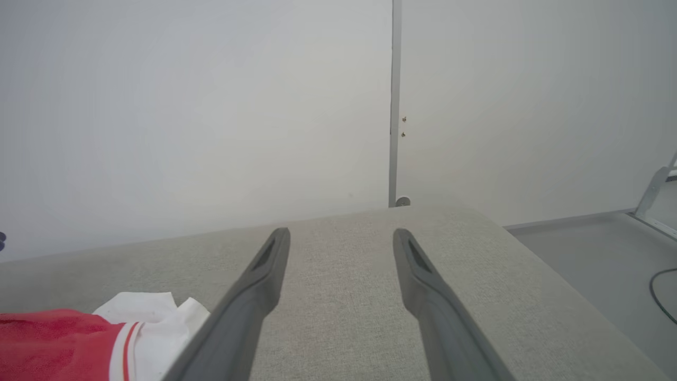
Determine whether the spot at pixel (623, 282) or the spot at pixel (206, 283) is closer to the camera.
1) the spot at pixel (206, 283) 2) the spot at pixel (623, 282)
1)
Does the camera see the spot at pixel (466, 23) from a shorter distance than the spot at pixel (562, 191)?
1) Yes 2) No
1)
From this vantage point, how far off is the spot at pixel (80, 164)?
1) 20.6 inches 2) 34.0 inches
1)
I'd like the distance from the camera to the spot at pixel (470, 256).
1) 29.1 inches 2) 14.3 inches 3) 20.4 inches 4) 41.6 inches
2)
